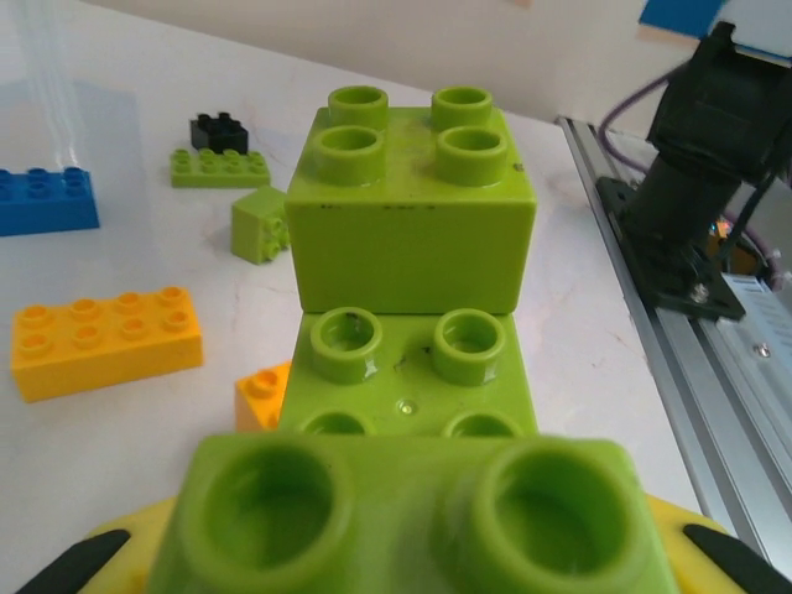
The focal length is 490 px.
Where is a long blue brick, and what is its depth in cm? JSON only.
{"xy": [43, 199], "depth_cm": 24.5}
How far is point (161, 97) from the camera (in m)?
0.421
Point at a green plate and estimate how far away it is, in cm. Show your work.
Pixel: (220, 167)
Endpoints: (169, 167), (267, 170)
Size in the image = √((267 − 169)² + (170 − 167)²) = 98 px
Actual size ≈ 6.2 cm
Depth = focal length × actual size / size in the image = 490 × 6.2 / 98 = 31.0 cm
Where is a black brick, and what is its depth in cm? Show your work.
Pixel: (217, 130)
Endpoints: (191, 133), (248, 133)
Size in the image = 248 − 191 = 57 px
Actual size ≈ 4.1 cm
Depth = focal length × actual size / size in the image = 490 × 4.1 / 57 = 35.2 cm
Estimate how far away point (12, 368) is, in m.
0.167
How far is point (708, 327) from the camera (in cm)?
31.6
